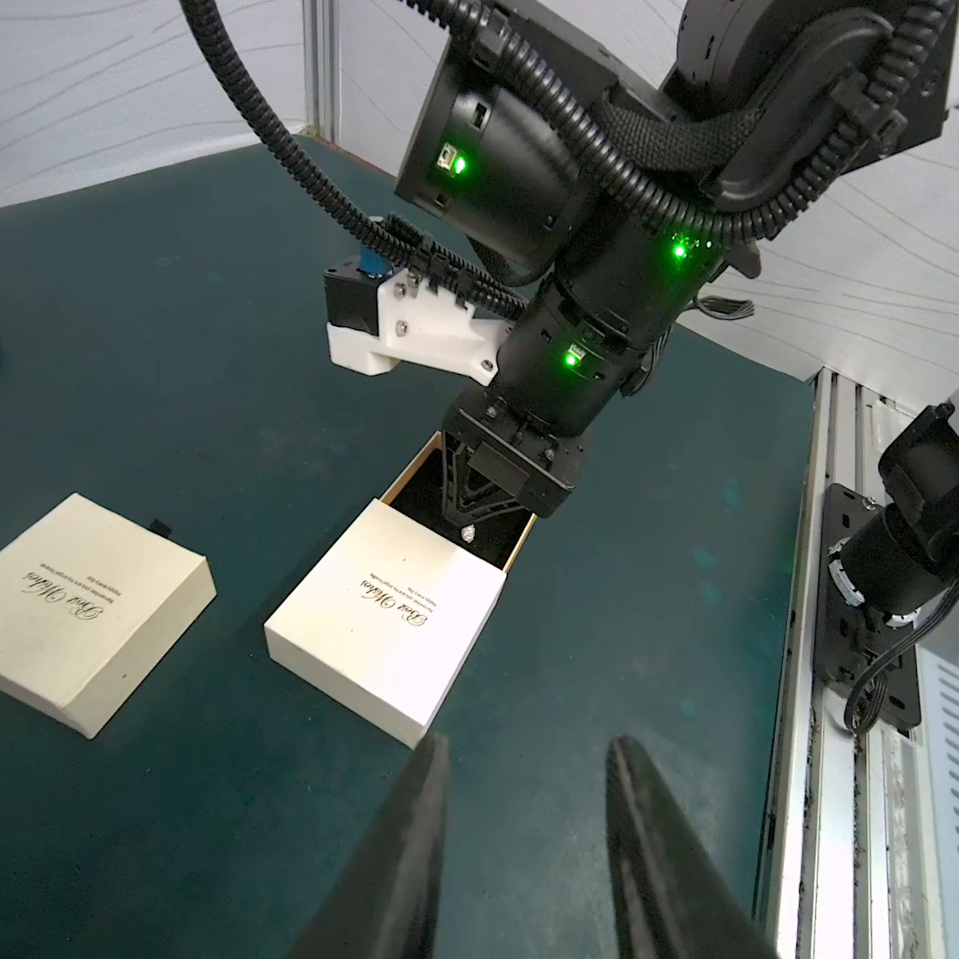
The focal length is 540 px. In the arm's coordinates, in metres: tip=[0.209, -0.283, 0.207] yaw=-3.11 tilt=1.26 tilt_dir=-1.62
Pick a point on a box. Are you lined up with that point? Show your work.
Box: at (67, 617)
Going straight down, the gripper lands at: (423, 924)
Gap right in the picture ≈ -0.173 m
Gap up in the picture ≈ 0.093 m
Picture right, in the arm's axes = (cos(yaw), sin(yaw)) = (cos(-3.11), sin(-3.11)) = (-1.000, -0.032)
Picture up, in the arm's axes = (-sin(yaw), cos(yaw)) = (0.032, -1.000)
Move = gap right · picture right + gap up · picture up = -0.173 · (-1.000, -0.032) + 0.093 · (0.032, -1.000) = (0.176, -0.087) m
Goal = tip + move = (0.209, -0.283) + (0.176, -0.087) = (0.385, -0.370) m
Distance to move = √(0.176² + (-0.087)²) = 0.196 m
Lined up (within 0.02 m)? 0.196 ≥ 0.02, so no
